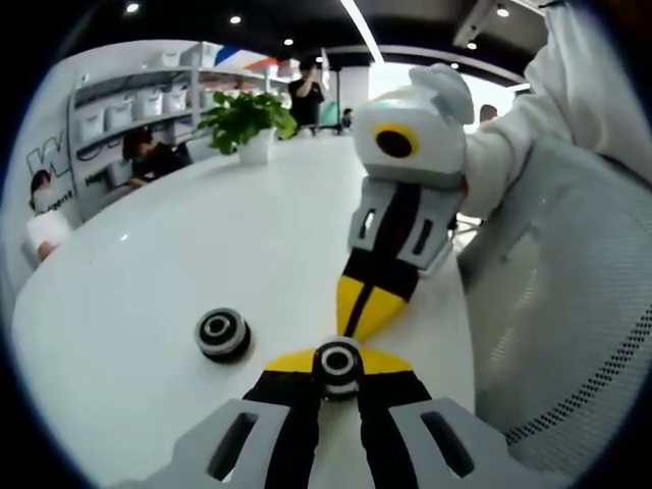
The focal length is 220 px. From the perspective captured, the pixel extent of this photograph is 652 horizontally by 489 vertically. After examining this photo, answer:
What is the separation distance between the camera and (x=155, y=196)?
0.517 meters

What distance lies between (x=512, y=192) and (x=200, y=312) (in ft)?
1.155

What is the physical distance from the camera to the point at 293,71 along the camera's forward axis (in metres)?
3.337

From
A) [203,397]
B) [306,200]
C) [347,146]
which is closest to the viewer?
[203,397]

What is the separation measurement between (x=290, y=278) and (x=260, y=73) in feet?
12.155

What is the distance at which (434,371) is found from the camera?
0.122 metres

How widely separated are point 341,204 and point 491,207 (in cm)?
23.7

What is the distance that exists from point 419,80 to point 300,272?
196 mm

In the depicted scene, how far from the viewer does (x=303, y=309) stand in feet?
0.575

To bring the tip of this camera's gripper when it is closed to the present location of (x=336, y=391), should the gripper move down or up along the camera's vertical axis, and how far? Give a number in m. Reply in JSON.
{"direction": "down", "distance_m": 0.021}

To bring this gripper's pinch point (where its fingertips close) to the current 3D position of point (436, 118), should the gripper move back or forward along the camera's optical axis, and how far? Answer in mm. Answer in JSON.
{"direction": "back", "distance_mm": 23}

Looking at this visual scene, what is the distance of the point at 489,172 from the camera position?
0.571 feet

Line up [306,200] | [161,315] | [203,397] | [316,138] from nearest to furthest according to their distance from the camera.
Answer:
1. [203,397]
2. [161,315]
3. [306,200]
4. [316,138]

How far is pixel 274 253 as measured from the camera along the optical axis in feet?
0.798

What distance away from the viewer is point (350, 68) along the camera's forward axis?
374.9 cm

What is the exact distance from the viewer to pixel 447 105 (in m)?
0.093

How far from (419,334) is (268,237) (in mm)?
210

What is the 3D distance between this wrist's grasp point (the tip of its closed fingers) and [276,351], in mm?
53

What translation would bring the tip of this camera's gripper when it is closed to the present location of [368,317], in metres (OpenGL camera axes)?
(0.019, 0.015, -0.017)

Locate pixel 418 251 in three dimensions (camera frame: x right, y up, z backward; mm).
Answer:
(56, -1, -135)

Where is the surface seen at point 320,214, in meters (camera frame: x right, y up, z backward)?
(-0.020, 0.054, -0.330)

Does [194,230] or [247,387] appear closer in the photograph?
[247,387]

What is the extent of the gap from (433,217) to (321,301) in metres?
0.113

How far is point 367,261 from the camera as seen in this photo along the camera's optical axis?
0.149 metres

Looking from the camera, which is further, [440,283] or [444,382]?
[440,283]

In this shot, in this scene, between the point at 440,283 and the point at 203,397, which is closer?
the point at 203,397

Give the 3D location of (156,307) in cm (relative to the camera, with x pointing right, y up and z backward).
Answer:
(-18.4, -6.0, -16.3)
